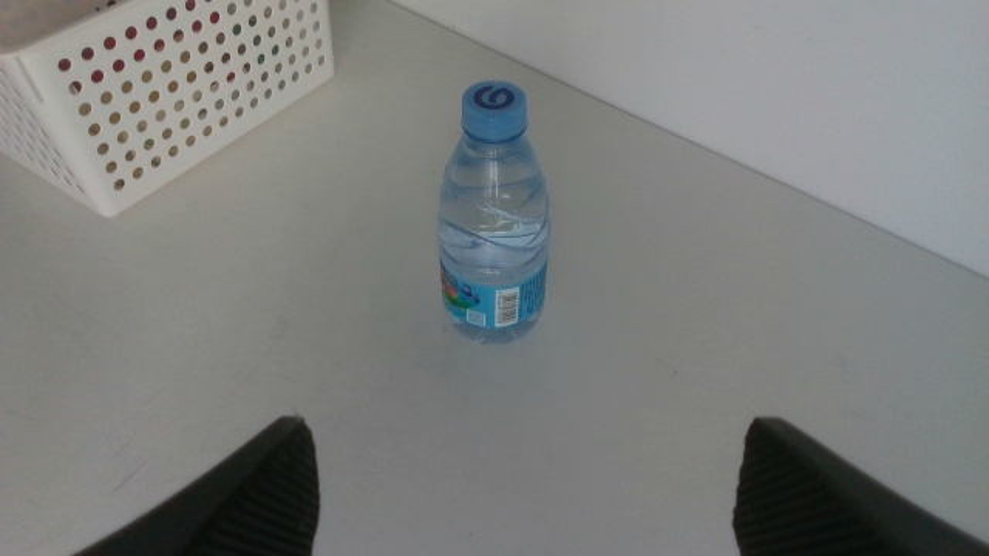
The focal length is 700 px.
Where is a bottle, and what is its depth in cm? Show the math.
Pixel: (492, 195)
Endpoints: (439, 212), (547, 212)
Span in the image = 547 − 439 = 108 px
Physical span ≈ 5.8 cm
Depth = focal length × physical span / span in the image = 700 × 5.8 / 108 = 37.6 cm
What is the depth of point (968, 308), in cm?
46.6
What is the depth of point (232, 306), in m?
0.456
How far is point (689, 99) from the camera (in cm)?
55.2
